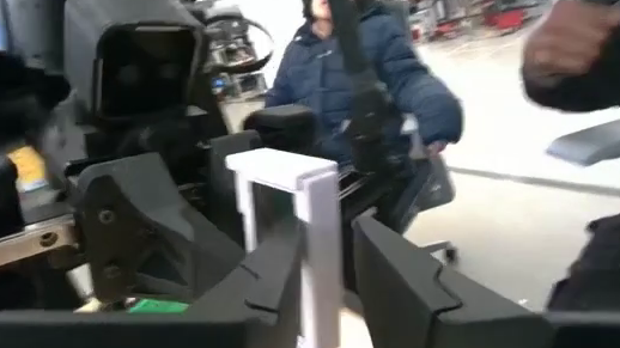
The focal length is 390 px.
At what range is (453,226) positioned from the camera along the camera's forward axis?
190.7 centimetres

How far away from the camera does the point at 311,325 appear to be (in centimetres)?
9.8

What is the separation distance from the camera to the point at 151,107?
0.557ft

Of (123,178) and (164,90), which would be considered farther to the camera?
(164,90)

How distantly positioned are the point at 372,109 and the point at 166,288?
0.515m

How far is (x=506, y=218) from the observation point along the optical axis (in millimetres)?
1828

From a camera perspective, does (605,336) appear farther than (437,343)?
No

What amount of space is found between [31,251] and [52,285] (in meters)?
0.017

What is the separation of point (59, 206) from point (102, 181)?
29 millimetres

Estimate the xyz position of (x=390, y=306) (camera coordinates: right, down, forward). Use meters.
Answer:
(0.016, 0.026, 0.078)

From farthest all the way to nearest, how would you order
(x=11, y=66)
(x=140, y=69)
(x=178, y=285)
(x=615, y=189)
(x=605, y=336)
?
(x=615, y=189) > (x=11, y=66) > (x=140, y=69) > (x=178, y=285) > (x=605, y=336)

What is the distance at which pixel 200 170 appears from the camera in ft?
0.594

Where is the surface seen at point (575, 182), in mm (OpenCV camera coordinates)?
(1261, 38, 1875)

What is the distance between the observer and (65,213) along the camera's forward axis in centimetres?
14.5

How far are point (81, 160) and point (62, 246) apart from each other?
3.5cm

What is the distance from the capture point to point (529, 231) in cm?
169.4

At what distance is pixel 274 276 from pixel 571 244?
1805mm

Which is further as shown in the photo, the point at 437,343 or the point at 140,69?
the point at 140,69

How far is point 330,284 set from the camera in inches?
3.78

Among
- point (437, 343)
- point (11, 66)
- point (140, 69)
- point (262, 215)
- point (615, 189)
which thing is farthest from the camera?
point (615, 189)

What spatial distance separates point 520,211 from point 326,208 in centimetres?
202.4

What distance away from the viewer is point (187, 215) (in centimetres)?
13.7

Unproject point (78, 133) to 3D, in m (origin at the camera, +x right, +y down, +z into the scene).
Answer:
(-0.098, -0.017, 0.159)
